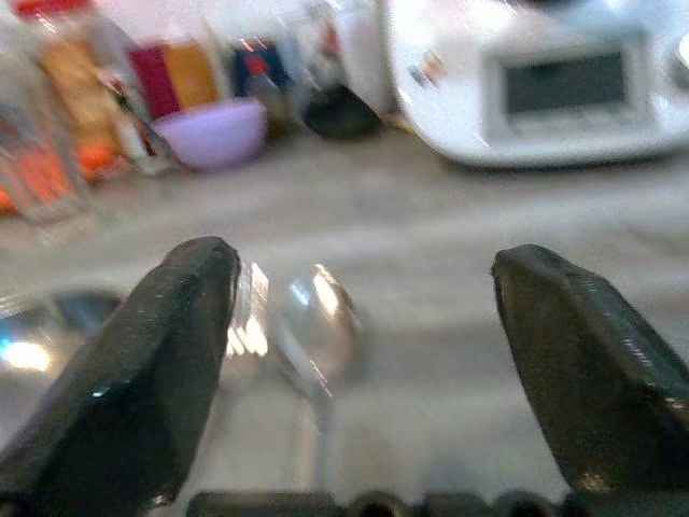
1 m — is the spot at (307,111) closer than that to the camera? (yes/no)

yes

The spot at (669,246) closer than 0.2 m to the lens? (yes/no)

no

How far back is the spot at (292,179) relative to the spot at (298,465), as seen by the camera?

0.31 m

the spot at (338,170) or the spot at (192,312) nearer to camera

the spot at (192,312)

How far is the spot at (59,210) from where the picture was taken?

0.44 m

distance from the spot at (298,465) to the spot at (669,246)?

0.23 m

